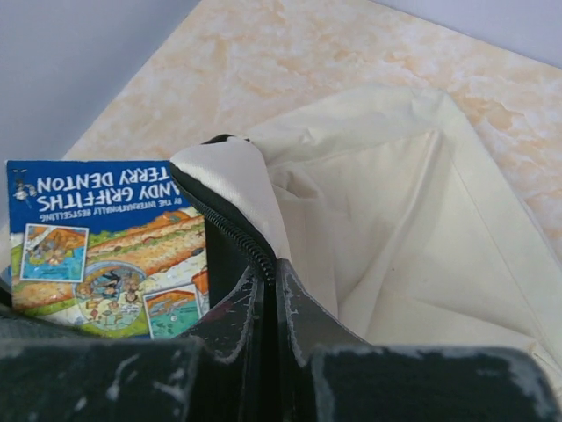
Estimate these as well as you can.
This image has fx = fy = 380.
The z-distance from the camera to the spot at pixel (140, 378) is 3.2 centimeters.
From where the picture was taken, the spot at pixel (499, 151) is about 38.6 centimeters away.
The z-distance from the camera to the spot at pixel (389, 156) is 36.1 centimeters.
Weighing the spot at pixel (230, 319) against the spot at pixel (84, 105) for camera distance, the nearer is the spot at pixel (230, 319).
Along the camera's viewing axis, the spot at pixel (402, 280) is 32.7 centimeters out.
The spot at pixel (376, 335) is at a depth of 31.6 centimeters.
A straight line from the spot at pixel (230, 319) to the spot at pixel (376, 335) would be 25.9 centimeters long.
